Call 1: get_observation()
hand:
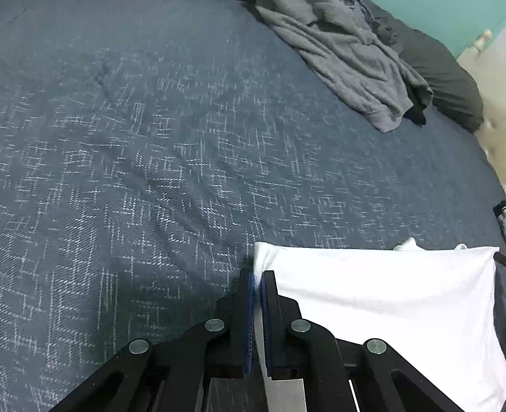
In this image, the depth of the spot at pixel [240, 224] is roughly 6.2 inches.
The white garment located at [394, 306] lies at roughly 6.2 inches from the camera.
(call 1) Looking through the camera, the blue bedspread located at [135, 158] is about 5.9 inches away.
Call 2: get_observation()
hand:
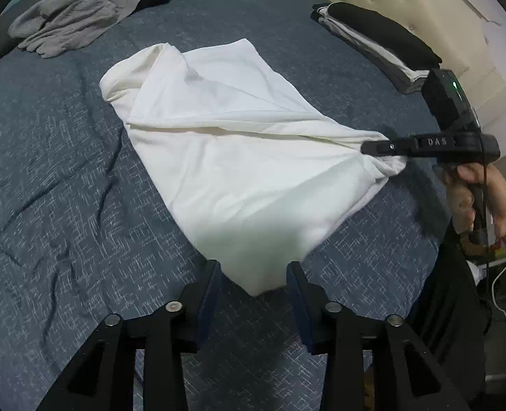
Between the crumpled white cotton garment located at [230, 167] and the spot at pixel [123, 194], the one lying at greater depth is the crumpled white cotton garment located at [230, 167].
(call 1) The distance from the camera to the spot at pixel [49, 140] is 5.0 inches.
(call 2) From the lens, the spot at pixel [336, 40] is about 16.8 inches away.
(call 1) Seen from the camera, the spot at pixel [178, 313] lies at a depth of 4.5 inches.
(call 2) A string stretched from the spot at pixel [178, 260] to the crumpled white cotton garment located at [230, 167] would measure 4.1 inches.
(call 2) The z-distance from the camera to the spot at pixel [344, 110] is 11.9 inches.
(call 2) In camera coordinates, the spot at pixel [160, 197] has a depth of 7.3 inches.
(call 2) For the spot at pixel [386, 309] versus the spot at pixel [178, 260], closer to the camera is the spot at pixel [178, 260].
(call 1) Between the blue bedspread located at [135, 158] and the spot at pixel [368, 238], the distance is 7.8 inches.
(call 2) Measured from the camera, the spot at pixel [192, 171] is 8.0 inches away.
